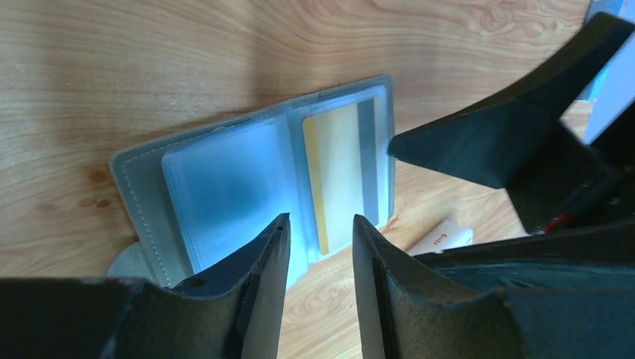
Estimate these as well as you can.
The tan credit card at pixel (341, 176) is how far from the camera? 18.5 centimeters
From where the camera stands, is the spot at (213, 57) or the spot at (594, 270) closer? the spot at (594, 270)
From where this photo was taken, how far away is the spot at (182, 113)? 13.3 centimeters
In terms of distance from the camera, by what margin does the spot at (198, 114) exceed the spot at (386, 247)? 3.5 centimeters
